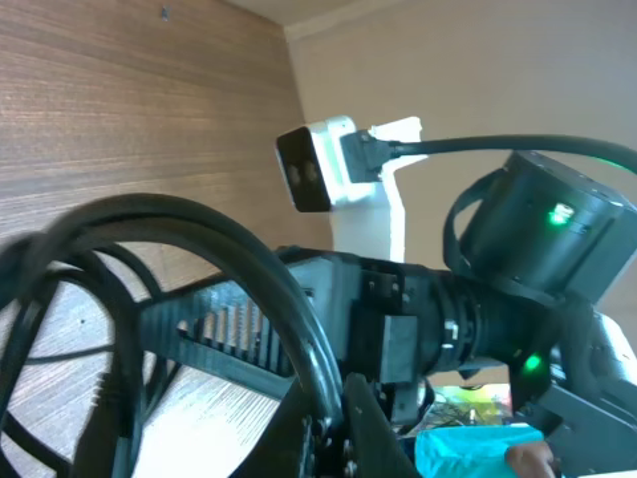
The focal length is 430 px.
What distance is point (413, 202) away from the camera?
839mm

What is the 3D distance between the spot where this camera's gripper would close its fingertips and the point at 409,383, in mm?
89

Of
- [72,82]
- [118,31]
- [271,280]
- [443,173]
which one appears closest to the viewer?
[271,280]

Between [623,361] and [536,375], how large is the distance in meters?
0.05

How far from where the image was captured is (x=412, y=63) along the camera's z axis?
30.40 inches

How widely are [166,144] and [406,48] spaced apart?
0.49 m

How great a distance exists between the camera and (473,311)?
21.7 cm

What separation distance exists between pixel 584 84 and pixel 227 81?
56.9 centimetres

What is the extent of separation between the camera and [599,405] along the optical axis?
195 millimetres

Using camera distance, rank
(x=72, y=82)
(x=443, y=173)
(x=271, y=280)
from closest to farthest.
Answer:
(x=271, y=280), (x=72, y=82), (x=443, y=173)

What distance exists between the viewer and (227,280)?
0.17 meters

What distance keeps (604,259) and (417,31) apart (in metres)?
0.67

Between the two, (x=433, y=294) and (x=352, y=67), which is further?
(x=352, y=67)

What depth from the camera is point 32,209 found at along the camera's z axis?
354 mm

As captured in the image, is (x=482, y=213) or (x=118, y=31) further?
(x=118, y=31)

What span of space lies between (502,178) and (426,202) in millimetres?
630

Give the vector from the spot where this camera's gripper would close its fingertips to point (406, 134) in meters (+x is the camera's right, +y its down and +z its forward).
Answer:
(0.039, -0.082, 0.102)

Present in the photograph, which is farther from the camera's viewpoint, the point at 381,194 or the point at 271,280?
the point at 381,194

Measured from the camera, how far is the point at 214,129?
0.59 m

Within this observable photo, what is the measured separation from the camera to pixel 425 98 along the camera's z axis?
2.556ft

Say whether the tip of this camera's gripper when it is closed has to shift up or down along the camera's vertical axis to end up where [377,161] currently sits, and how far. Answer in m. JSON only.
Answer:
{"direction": "up", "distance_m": 0.069}

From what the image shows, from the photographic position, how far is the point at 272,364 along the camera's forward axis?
174 millimetres

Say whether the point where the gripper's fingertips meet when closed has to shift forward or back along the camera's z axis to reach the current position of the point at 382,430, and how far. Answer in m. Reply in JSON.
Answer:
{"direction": "back", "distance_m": 0.029}

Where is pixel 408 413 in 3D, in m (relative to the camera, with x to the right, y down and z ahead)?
(0.037, 0.071, 0.174)

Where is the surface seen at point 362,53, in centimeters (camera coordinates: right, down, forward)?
(8.3, -34.5, 79.9)

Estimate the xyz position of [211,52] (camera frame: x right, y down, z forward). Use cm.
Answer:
(-15.0, -26.2, 60.7)

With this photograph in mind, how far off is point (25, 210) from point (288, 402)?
0.36 metres
